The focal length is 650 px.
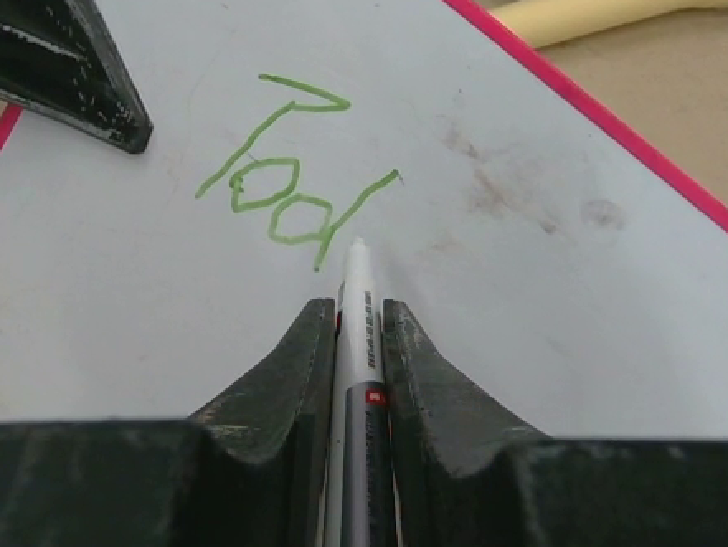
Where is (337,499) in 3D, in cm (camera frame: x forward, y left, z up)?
(10.4, 0.4, -3.5)

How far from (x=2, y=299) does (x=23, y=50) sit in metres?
0.103

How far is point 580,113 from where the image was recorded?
8.01 inches

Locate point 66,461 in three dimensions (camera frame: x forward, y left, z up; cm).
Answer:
(3.3, 1.5, -1.0)

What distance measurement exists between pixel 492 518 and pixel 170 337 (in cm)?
22.8

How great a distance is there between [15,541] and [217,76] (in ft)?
0.691

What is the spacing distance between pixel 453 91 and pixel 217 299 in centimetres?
11.6

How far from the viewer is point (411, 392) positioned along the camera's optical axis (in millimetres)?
93

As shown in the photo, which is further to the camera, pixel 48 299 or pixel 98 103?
pixel 48 299

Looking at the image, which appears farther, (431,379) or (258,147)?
(258,147)

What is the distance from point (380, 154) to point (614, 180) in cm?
7.7

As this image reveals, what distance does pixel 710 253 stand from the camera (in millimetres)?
208

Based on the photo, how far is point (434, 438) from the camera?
0.074 metres

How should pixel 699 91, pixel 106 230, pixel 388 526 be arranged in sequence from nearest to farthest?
pixel 388 526 < pixel 106 230 < pixel 699 91

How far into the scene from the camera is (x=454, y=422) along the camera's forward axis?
8.2cm

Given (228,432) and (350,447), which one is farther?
(350,447)

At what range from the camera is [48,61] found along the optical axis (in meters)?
0.225

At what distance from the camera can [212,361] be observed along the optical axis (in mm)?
255

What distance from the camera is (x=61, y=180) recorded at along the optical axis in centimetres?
24.6

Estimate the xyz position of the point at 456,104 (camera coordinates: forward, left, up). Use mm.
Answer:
(209, -30, 55)

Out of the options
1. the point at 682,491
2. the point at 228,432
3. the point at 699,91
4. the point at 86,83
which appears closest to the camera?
the point at 682,491

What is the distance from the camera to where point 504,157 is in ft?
0.693

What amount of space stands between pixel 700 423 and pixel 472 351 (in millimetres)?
82
